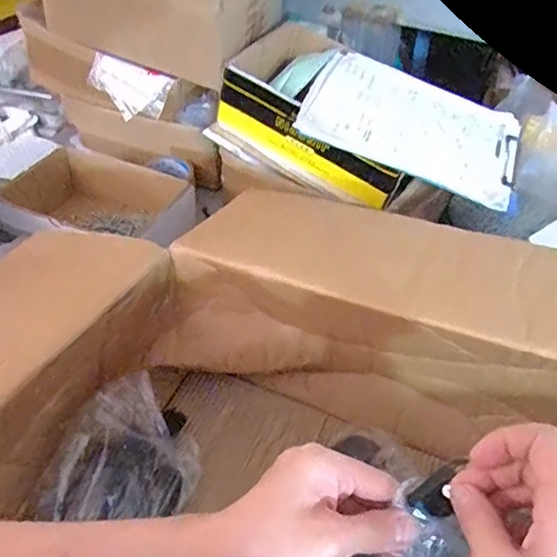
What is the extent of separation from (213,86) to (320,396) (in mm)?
497

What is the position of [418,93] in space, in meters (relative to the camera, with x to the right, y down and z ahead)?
(0.214, -0.281, 0.854)

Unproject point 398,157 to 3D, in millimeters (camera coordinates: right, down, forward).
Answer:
(160, -162, 749)

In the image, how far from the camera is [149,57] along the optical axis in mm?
876

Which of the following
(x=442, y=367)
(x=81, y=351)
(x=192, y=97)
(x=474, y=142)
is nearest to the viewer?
(x=81, y=351)

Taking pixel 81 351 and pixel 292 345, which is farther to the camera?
pixel 292 345

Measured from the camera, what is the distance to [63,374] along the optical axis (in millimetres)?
507

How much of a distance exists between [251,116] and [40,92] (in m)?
0.532

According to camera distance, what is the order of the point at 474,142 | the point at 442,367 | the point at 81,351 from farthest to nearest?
the point at 474,142 > the point at 442,367 > the point at 81,351

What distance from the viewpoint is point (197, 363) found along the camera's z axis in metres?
0.651

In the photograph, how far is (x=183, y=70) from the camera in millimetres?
861

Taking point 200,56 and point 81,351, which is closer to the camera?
point 81,351

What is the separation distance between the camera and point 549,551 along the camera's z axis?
261mm

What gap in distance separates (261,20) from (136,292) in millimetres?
547

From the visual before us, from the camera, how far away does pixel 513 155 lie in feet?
2.667

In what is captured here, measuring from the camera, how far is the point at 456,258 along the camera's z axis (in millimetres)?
581

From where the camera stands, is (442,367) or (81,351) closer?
(81,351)

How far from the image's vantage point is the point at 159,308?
2.035 feet

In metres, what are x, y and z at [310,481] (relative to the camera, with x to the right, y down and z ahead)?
(0.018, 0.115, 0.317)

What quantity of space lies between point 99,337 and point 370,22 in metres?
0.701

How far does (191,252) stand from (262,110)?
0.345 meters

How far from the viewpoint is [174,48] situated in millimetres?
845

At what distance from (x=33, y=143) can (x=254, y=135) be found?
0.545 metres
